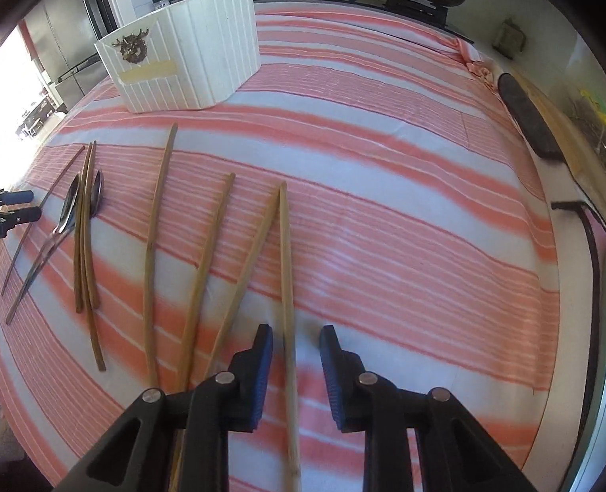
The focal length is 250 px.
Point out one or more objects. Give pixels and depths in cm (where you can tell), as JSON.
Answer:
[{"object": "white holder", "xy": [186, 60]}, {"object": "striped tablecloth", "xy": [397, 214], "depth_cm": 15.1}]

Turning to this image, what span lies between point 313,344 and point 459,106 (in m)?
0.312

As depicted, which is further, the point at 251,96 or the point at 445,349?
the point at 251,96

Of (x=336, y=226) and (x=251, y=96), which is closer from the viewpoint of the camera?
(x=336, y=226)

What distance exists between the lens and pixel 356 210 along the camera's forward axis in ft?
0.500

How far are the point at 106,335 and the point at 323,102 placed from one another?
10.27 inches

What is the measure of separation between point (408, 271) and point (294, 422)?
0.347ft

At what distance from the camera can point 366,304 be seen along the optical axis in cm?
12.7

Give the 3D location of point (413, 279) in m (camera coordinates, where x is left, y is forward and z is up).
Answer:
(-0.065, 0.133, -0.019)

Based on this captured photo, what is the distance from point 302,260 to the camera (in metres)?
0.138

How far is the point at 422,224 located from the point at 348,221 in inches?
2.02

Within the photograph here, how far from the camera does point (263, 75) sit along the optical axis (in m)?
0.235

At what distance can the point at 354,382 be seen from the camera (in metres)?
0.071

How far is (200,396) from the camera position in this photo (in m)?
0.057

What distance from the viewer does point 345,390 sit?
0.068 meters

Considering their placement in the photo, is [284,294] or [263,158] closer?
[284,294]

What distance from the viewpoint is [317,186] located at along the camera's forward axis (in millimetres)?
160

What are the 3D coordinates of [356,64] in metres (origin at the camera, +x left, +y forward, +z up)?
(-0.071, 0.250, 0.239)
